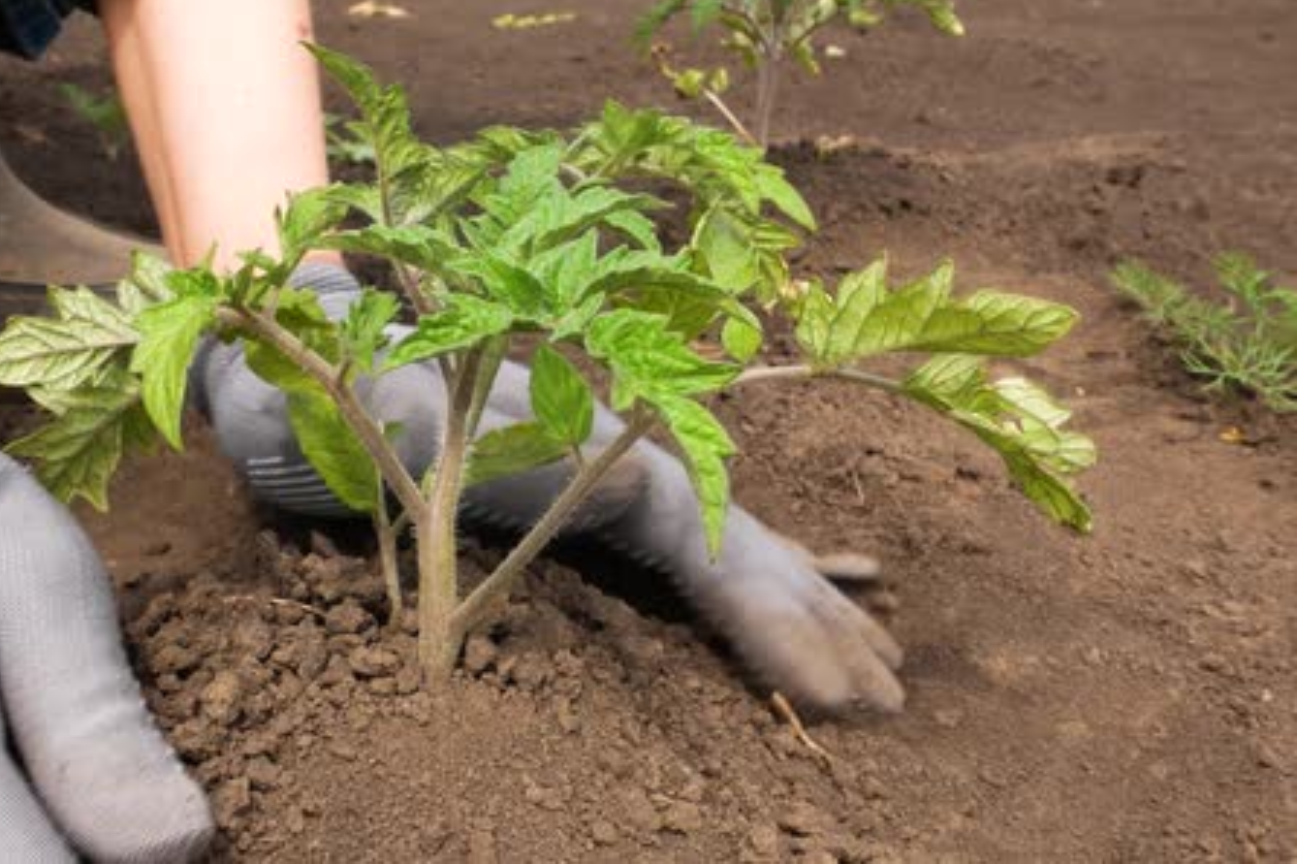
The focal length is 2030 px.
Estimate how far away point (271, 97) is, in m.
0.602
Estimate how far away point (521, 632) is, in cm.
50.5
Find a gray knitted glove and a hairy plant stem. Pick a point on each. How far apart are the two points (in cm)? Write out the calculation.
Gray knitted glove: pixel (615, 513), depth: about 55.0 cm
Hairy plant stem: pixel (443, 528), depth: about 46.6 cm
Offset across the image: about 4.7 cm
Depth offset = 55.0 - 46.6 = 8.4 cm
Total distance = sqrt(offset across the image^2 + depth offset^2) = sqrt(4.7^2 + 8.4^2) = 9.6 cm
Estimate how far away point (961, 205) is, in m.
0.888
